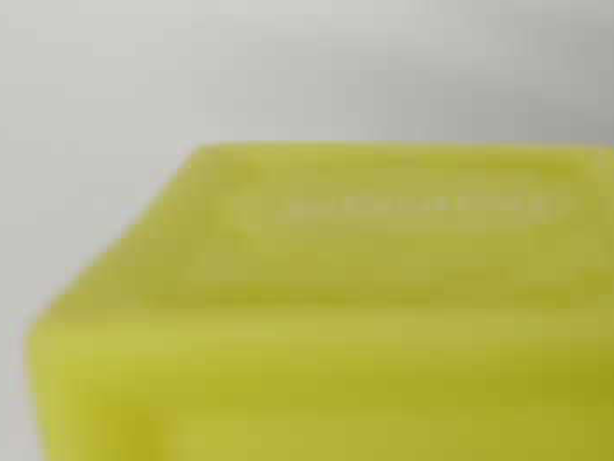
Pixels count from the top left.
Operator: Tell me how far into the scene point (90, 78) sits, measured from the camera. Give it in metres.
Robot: It's 0.373 metres away.
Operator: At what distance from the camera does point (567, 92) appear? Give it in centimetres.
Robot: Roughly 35.2 centimetres from the viewpoint.
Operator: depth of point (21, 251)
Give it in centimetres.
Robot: 40.0 centimetres.
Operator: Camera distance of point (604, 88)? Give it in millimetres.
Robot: Depth: 349 millimetres.
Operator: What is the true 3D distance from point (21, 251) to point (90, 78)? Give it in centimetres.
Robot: That's roughly 8.3 centimetres.
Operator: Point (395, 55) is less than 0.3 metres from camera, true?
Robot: No
